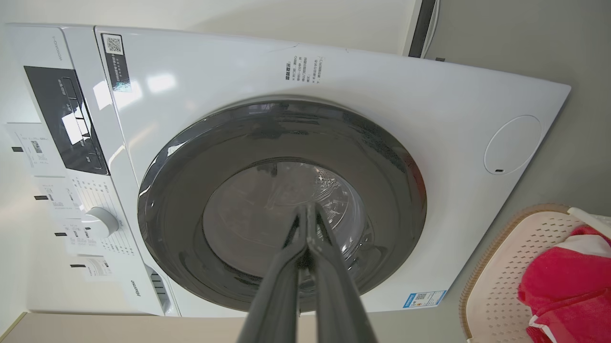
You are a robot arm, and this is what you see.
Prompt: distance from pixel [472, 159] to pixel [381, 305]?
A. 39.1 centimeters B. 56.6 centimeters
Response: A. 39.1 centimeters

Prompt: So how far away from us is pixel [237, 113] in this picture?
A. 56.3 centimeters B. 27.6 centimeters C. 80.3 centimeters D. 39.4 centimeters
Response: B. 27.6 centimeters

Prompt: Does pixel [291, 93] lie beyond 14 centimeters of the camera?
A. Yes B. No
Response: A. Yes

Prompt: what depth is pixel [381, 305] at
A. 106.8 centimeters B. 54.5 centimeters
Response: B. 54.5 centimeters

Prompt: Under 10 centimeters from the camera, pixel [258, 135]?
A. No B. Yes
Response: A. No

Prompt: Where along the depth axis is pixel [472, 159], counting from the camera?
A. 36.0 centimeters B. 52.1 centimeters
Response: A. 36.0 centimeters

